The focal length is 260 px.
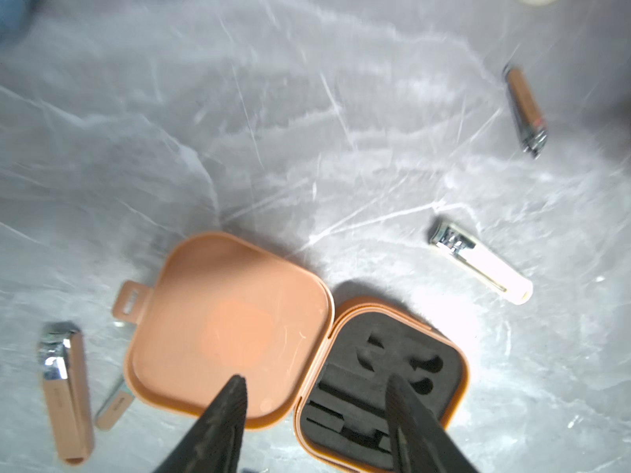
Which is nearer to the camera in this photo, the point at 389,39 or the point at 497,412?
the point at 389,39

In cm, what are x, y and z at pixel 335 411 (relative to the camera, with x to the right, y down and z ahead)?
(1.4, 11.5, 18.4)

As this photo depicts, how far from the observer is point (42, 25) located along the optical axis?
0.159m

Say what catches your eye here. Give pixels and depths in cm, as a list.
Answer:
- long brown clipper (66, 393): 17.1 cm

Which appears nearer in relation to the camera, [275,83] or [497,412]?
[275,83]

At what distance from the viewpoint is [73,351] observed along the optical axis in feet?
0.567

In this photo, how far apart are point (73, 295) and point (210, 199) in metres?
0.106

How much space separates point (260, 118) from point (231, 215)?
0.062m

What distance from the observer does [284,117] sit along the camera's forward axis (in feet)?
0.567

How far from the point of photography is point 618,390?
0.701 ft

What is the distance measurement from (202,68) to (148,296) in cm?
13.3

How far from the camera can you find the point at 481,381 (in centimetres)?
20.3

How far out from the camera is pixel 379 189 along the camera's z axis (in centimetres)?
18.2

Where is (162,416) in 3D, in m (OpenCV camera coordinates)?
(-0.107, 0.118, 0.187)

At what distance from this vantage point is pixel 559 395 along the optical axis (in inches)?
8.25

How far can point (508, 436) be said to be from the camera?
20.9cm

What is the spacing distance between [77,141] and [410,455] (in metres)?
0.226
